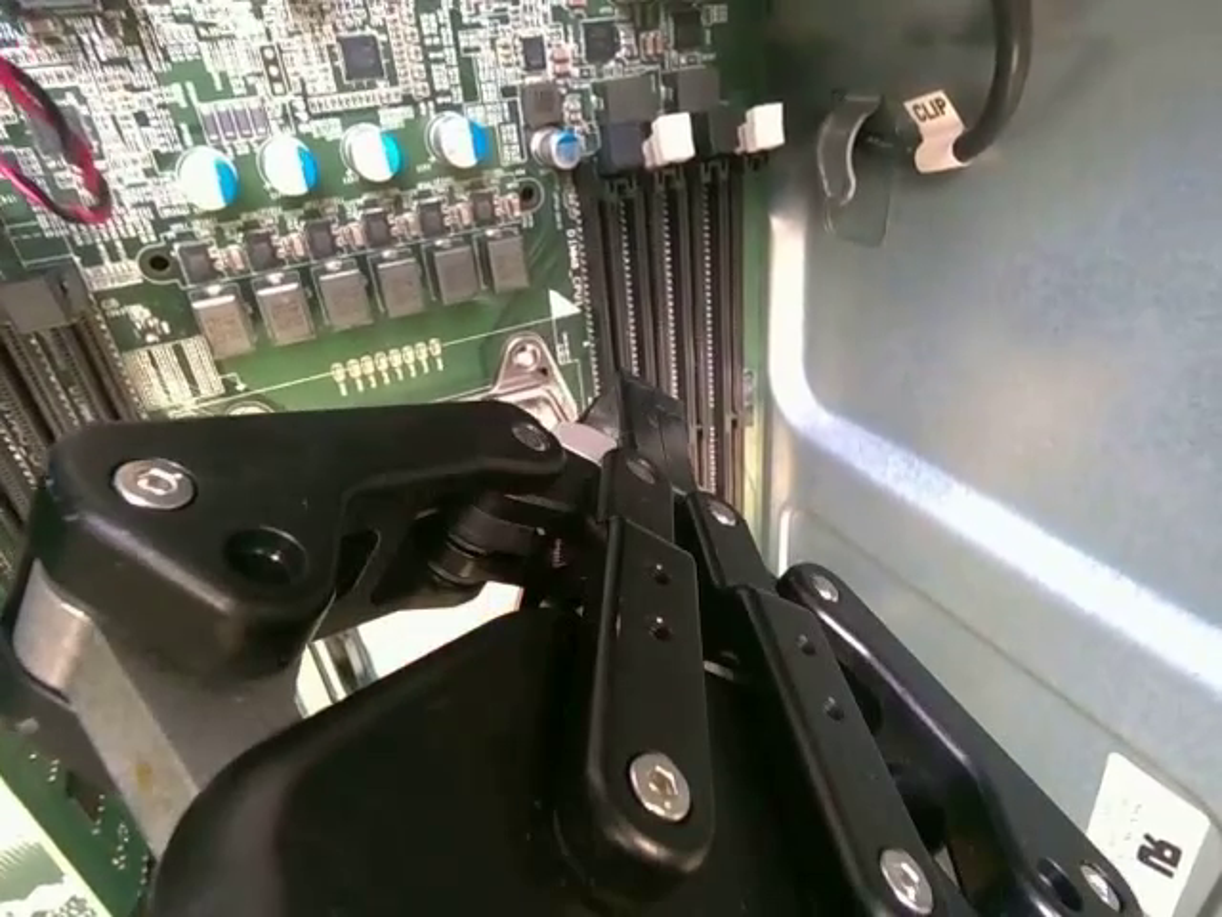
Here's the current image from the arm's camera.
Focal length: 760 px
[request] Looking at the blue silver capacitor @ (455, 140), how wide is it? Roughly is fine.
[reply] 11 mm
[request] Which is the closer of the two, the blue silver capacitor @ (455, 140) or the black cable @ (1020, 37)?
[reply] the black cable
